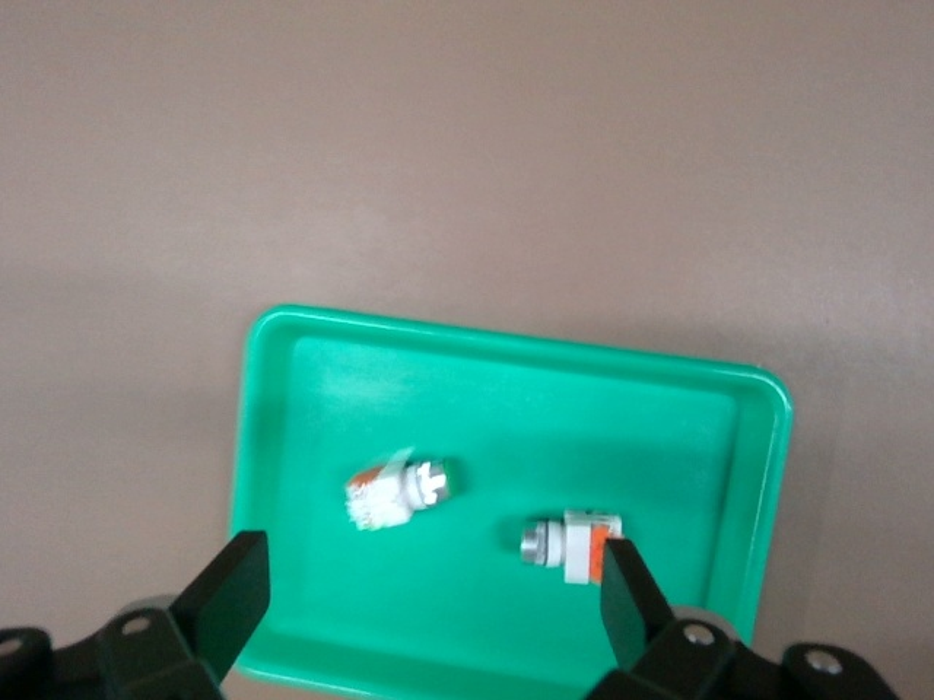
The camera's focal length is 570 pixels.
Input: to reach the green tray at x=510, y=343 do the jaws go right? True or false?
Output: True.
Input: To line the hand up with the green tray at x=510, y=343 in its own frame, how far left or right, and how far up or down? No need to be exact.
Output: 1 in to the right, then 2 in up.
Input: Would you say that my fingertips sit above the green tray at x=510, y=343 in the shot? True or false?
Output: False.
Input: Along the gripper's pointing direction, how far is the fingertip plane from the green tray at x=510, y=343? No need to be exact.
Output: 7 in.
